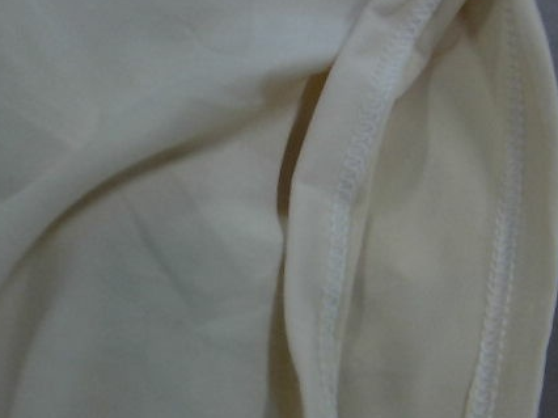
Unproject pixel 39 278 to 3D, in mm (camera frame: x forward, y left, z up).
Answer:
(160, 63, -18)

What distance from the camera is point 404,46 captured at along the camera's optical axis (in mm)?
197

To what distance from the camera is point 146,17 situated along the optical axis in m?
0.191

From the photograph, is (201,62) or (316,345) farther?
(201,62)

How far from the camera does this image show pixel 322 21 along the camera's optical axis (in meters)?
0.201

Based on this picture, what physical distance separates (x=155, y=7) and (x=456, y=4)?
0.328ft

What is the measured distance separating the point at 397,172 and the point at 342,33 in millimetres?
50

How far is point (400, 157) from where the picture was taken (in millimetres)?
191

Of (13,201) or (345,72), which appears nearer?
(13,201)

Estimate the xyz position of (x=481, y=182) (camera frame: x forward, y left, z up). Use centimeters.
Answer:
(19.1, -6.4, 0.8)

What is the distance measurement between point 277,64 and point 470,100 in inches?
2.57

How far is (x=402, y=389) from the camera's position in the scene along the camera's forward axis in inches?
6.76

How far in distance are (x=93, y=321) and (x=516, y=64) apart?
0.152 metres

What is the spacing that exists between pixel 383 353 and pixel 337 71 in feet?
0.285

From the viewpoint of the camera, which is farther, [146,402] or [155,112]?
[155,112]

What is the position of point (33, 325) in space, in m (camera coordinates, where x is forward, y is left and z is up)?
(0.158, 0.064, -0.031)

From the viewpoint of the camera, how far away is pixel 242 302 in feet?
0.547

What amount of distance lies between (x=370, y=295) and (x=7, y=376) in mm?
100

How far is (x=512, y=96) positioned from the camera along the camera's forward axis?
0.196m

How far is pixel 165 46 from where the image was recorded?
18.9 centimetres

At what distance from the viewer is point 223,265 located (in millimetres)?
168
